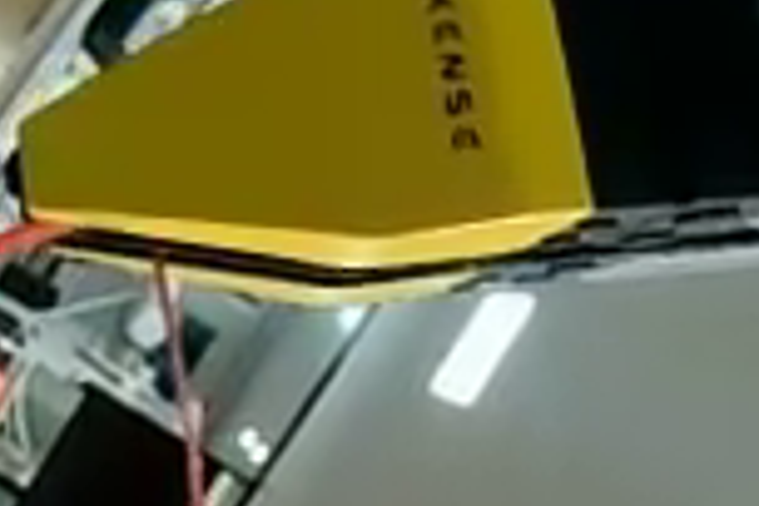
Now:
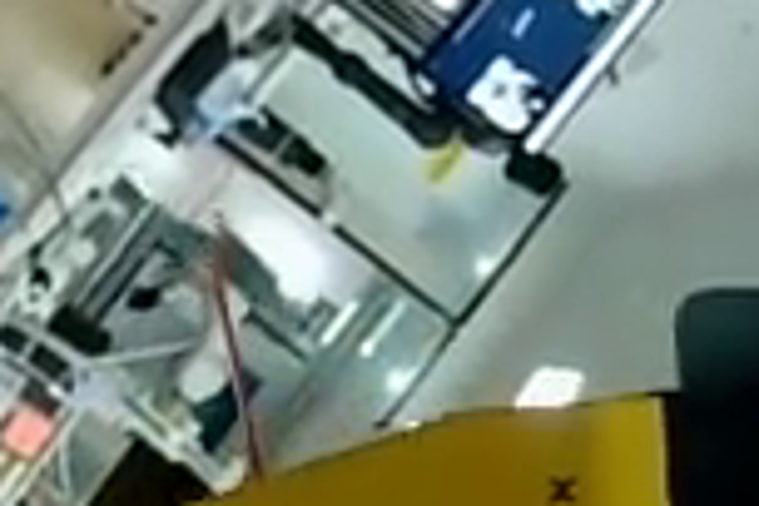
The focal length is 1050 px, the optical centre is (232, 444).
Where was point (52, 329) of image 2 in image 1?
out of view
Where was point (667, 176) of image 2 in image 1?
hidden
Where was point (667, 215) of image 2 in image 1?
hidden
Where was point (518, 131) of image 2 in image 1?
hidden
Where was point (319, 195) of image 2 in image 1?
hidden
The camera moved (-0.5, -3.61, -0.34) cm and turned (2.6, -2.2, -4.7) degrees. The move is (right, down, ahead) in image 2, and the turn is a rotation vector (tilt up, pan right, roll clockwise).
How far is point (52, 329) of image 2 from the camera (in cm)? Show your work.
Same point in image 1: out of view, so can't triangulate
Estimated depth ≈ 309.1 cm
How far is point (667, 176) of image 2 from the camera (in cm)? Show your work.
Same point in image 1: hidden, so can't triangulate
Estimated depth ≈ 499.6 cm
